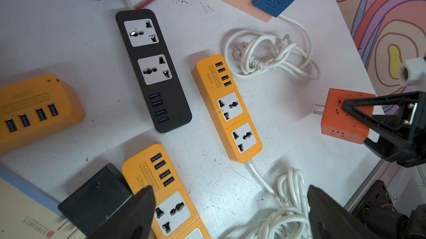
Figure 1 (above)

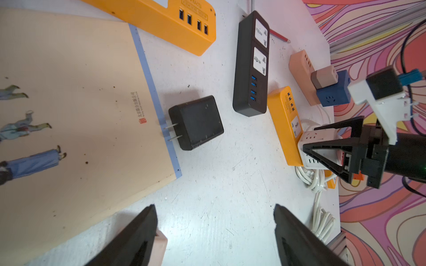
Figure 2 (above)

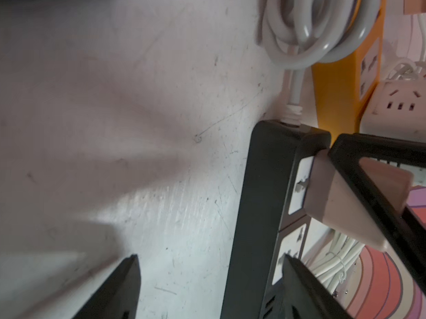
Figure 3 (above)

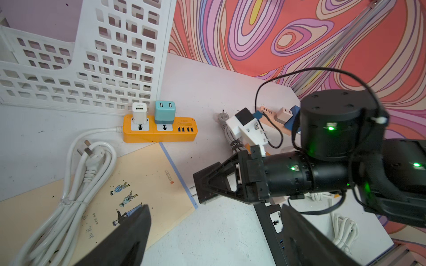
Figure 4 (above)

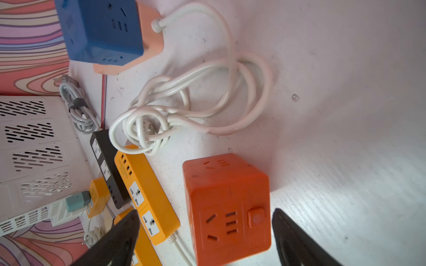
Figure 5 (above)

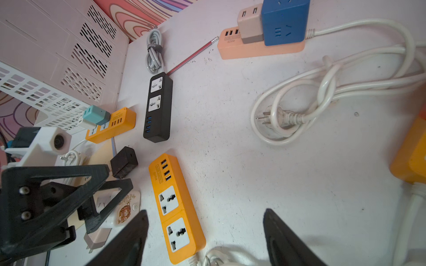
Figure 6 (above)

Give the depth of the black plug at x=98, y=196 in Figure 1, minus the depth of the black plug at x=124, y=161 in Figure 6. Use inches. -6.0 inches
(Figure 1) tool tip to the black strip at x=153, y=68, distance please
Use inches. about 7.3 inches
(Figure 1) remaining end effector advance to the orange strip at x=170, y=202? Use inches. about 2.5 inches
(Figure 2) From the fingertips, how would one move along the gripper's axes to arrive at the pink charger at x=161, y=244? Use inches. 1.8 inches to the left, 2.2 inches down, 0.5 inches forward
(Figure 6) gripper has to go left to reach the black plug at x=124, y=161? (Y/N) Y
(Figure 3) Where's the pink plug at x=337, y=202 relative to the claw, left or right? right
